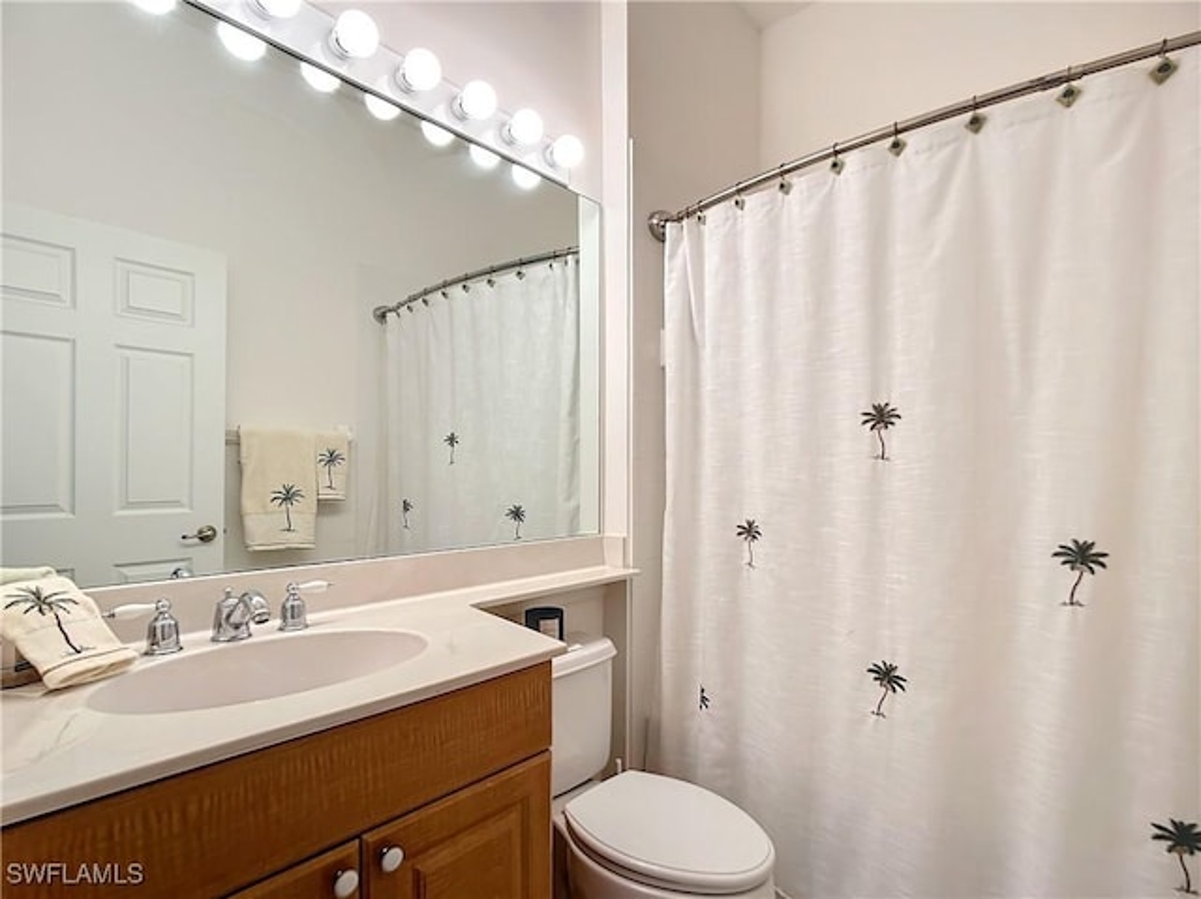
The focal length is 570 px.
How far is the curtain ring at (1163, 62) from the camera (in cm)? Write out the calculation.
Opposite edges: (1174, 40), (1156, 84)
Physical size ≈ 8.1 cm
Size in pixels = √((1174 − 1156)² + (84 − 40)²) = 48 px
Depth = focal length × physical size / size in pixels = 570 × 8.1 / 48 = 96.2 cm
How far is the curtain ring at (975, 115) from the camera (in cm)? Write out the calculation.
Opposite edges: (980, 96), (973, 133)
Physical size ≈ 7.7 cm
Size in pixels = √((980 − 973)² + (133 − 96)²) = 38 px
Depth = focal length × physical size / size in pixels = 570 × 7.7 / 38 = 115.5 cm
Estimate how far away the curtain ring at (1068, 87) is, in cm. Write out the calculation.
Opposite edges: (1079, 67), (1065, 107)
Physical size ≈ 7.8 cm
Size in pixels = √((1079 − 1065)² + (107 − 67)²) = 42 px
Depth = focal length × physical size / size in pixels = 570 × 7.8 / 42 = 105.9 cm
